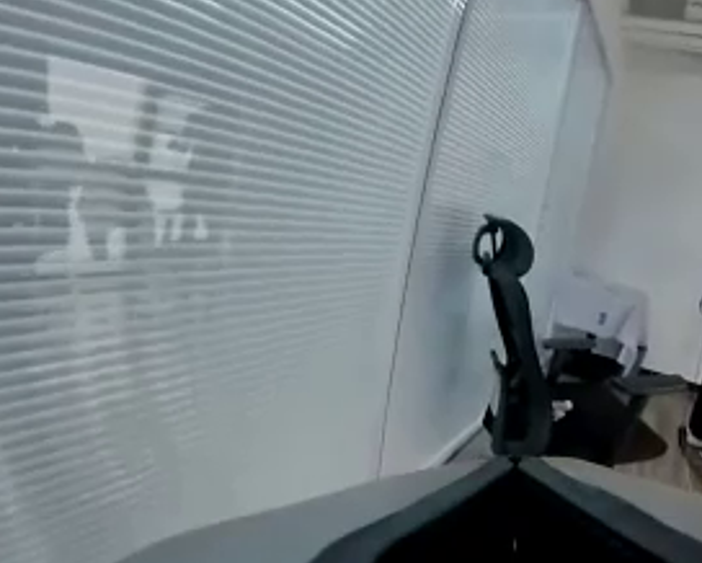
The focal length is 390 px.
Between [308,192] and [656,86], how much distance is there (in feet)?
10.326

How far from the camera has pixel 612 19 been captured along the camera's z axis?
6.333 ft

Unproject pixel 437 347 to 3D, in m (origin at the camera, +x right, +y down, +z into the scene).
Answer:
(0.287, 0.230, 1.328)

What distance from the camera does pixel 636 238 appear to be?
242.7 centimetres

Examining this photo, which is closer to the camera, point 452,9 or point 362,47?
point 362,47

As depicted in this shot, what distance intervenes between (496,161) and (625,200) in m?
1.941

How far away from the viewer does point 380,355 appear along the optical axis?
1.107 meters

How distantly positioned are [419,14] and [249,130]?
526 millimetres

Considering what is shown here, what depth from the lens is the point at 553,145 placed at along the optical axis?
174.1 cm

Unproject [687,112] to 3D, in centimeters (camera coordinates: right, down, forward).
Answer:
(251.5, -138.8, 210.3)

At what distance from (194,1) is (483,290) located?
1.336 metres

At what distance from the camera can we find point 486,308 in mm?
1592

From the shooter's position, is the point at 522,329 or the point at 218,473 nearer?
the point at 218,473

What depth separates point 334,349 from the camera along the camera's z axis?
3.162ft

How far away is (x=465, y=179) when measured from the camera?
3.935 feet

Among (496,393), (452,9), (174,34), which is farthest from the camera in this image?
(496,393)

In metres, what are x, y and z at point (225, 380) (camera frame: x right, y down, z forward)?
(-0.239, 0.183, 0.767)

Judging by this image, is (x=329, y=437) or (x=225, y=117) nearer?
(x=225, y=117)

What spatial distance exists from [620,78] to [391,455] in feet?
10.555

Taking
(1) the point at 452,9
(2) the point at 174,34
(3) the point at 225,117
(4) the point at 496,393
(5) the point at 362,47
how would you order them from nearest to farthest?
(2) the point at 174,34
(3) the point at 225,117
(5) the point at 362,47
(1) the point at 452,9
(4) the point at 496,393

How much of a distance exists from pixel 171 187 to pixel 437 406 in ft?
3.885

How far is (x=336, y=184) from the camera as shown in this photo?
2.769ft

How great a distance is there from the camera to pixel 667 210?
89.20 inches
